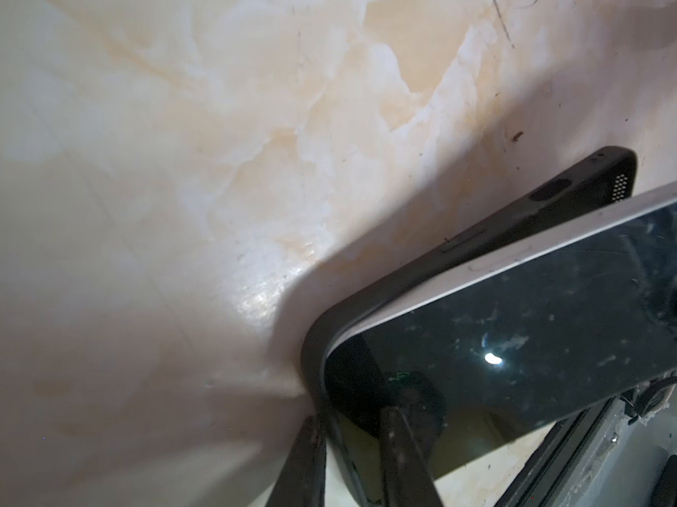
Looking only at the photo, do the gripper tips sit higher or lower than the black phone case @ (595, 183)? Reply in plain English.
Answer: The gripper tips are lower in the photo.
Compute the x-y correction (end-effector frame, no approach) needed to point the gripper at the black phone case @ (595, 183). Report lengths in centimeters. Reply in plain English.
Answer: The move is 9.1 cm right and 5.0 cm up.
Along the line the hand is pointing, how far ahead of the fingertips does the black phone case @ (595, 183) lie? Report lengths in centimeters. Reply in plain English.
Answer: About 5.7 cm.
